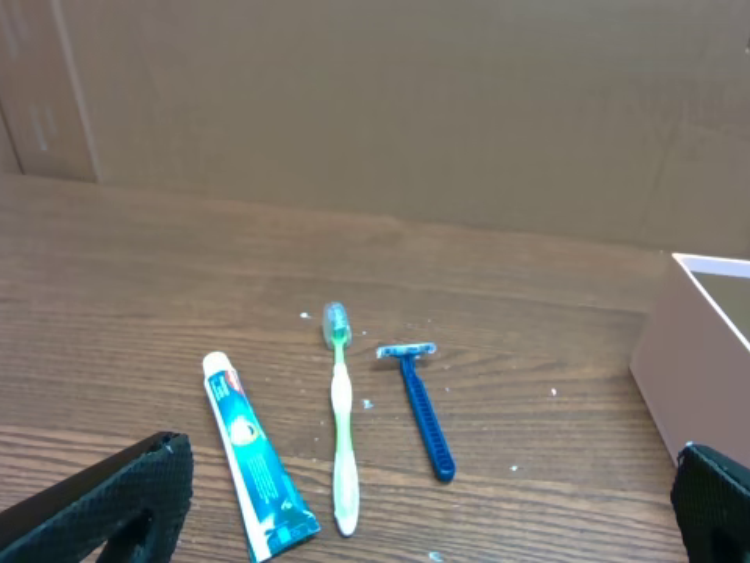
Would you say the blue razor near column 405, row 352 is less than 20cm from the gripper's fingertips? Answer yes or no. no
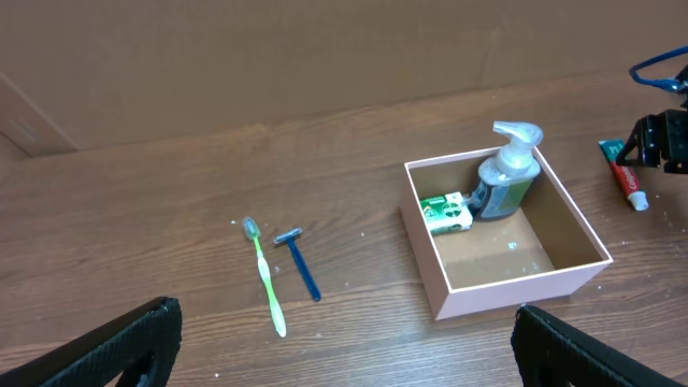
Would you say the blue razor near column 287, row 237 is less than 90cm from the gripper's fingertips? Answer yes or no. yes
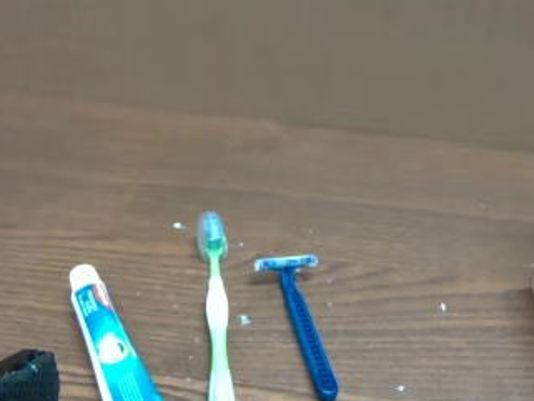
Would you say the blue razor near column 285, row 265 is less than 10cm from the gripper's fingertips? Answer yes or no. no
